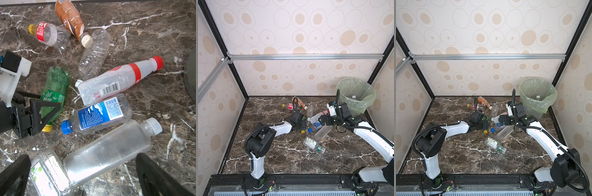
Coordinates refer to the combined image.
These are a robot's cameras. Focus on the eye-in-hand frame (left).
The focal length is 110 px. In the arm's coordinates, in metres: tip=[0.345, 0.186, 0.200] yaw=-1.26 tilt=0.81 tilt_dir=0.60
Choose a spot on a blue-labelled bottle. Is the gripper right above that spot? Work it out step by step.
Blue-labelled bottle: pixel (99, 113)
Spot straight below the gripper: (101, 144)
Gap right in the image: about 0.000 m
Gap up in the image: about 0.057 m
Image right, in the arm's axes = (cos(yaw), sin(yaw)) = (cos(-1.26), sin(-1.26)) = (0.306, -0.952)
Image up, in the arm's axes = (-sin(yaw), cos(yaw)) = (0.952, 0.306)
Move = gap right * image right + gap up * image up = 0.000 * (0.306, -0.952) + 0.057 * (0.952, 0.306) = (0.054, 0.017) m
Target = tip + move = (0.345, 0.186) + (0.054, 0.017) = (0.399, 0.203) m
Length of the move = sqrt(0.054^2 + 0.017^2) = 0.057 m
Lined up (within 0.02 m)? 0.057 >= 0.02, so no
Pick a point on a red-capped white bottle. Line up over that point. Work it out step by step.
Red-capped white bottle: pixel (118, 81)
Spot straight below the gripper: (101, 144)
Gap right in the image: about 0.043 m
Gap up in the image: about 0.122 m
Image right, in the arm's axes = (cos(yaw), sin(yaw)) = (cos(-1.26), sin(-1.26)) = (0.306, -0.952)
Image up, in the arm's axes = (-sin(yaw), cos(yaw)) = (0.952, 0.306)
Move = gap right * image right + gap up * image up = 0.043 * (0.306, -0.952) + 0.122 * (0.952, 0.306) = (0.129, -0.004) m
Target = tip + move = (0.345, 0.186) + (0.129, -0.004) = (0.474, 0.182) m
Length of the move = sqrt(0.129^2 + (-0.004)^2) = 0.129 m
Already lined up (within 0.02 m)? 0.129 >= 0.02, so no
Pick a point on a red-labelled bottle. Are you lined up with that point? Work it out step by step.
Red-labelled bottle: pixel (48, 33)
Spot straight below the gripper: (101, 144)
Gap right in the image: about -0.142 m
Gap up in the image: about 0.288 m
Image right, in the arm's axes = (cos(yaw), sin(yaw)) = (cos(-1.26), sin(-1.26)) = (0.306, -0.952)
Image up, in the arm's axes = (-sin(yaw), cos(yaw)) = (0.952, 0.306)
Move = gap right * image right + gap up * image up = -0.142 * (0.306, -0.952) + 0.288 * (0.952, 0.306) = (0.231, 0.223) m
Target = tip + move = (0.345, 0.186) + (0.231, 0.223) = (0.576, 0.409) m
Length of the move = sqrt(0.231^2 + 0.223^2) = 0.321 m
Lined up (within 0.02 m)? 0.321 >= 0.02, so no
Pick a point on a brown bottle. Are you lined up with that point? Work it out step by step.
Brown bottle: pixel (70, 16)
Spot straight below the gripper: (101, 144)
Gap right in the image: about -0.072 m
Gap up in the image: about 0.327 m
Image right, in the arm's axes = (cos(yaw), sin(yaw)) = (cos(-1.26), sin(-1.26)) = (0.306, -0.952)
Image up, in the arm's axes = (-sin(yaw), cos(yaw)) = (0.952, 0.306)
Move = gap right * image right + gap up * image up = -0.072 * (0.306, -0.952) + 0.327 * (0.952, 0.306) = (0.289, 0.169) m
Target = tip + move = (0.345, 0.186) + (0.289, 0.169) = (0.634, 0.355) m
Length of the move = sqrt(0.289^2 + 0.169^2) = 0.335 m
Lined up (within 0.02 m)? 0.335 >= 0.02, so no
